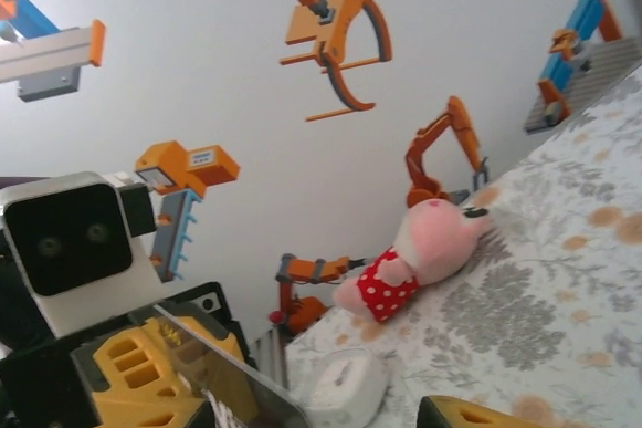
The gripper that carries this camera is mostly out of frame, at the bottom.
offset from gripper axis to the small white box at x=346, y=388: 34 millimetres right, then 257 millimetres down.
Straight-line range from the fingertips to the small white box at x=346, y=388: 387 millimetres.
